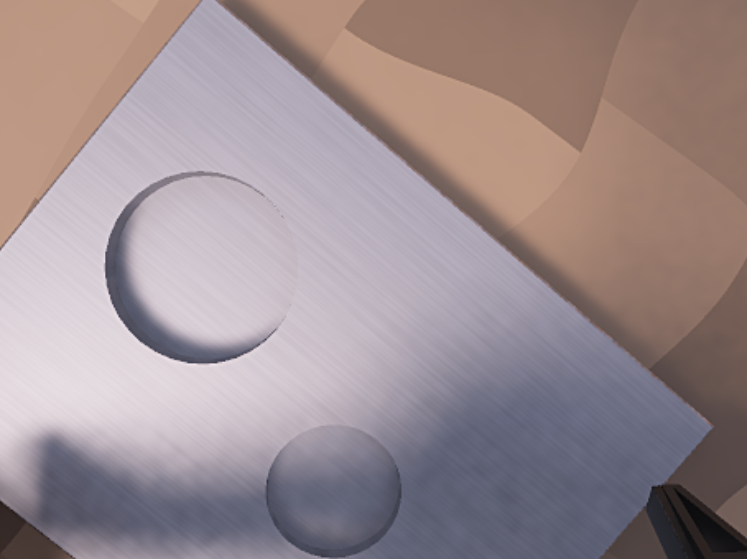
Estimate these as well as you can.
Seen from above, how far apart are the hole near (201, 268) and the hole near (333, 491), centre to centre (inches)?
1.8

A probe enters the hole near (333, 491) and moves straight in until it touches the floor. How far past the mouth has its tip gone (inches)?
0.2

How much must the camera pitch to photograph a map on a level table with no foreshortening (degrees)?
4

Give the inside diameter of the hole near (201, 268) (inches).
1.3

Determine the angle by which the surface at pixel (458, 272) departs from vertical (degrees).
90

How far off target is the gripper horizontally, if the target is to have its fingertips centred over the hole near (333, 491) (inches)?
0.2

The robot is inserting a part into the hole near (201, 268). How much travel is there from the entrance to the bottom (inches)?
0.3

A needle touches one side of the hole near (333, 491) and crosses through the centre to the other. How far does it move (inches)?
1.0

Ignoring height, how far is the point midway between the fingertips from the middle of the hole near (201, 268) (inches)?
1.7

